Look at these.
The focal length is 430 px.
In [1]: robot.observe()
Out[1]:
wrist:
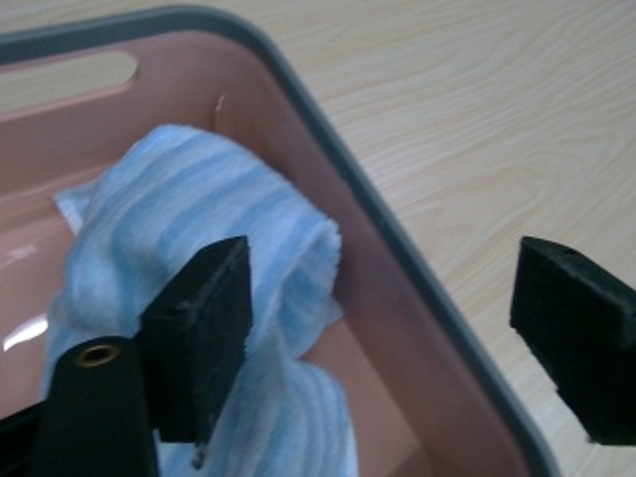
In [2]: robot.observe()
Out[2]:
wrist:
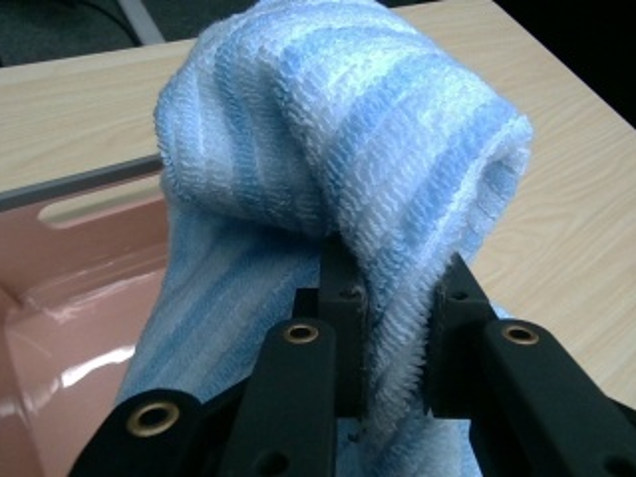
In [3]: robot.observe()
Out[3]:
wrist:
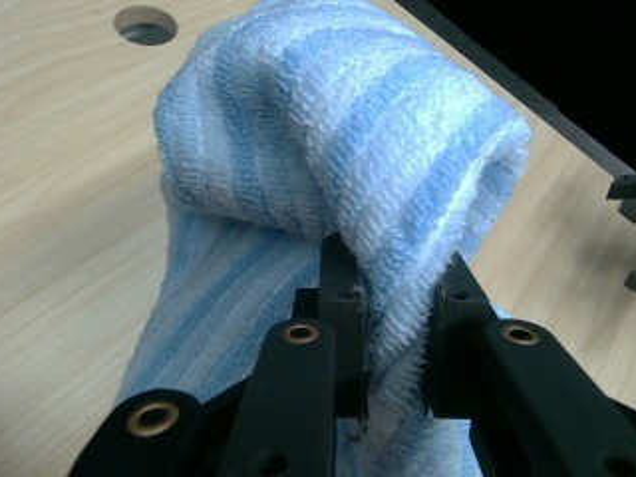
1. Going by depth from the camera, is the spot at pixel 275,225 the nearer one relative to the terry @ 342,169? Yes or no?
no
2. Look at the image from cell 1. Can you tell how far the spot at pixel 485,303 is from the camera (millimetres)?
273 millimetres
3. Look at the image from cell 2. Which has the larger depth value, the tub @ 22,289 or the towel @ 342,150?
the tub
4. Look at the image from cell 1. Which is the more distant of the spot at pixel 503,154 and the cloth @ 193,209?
the spot at pixel 503,154
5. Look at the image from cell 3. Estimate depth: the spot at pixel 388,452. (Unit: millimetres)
88 millimetres
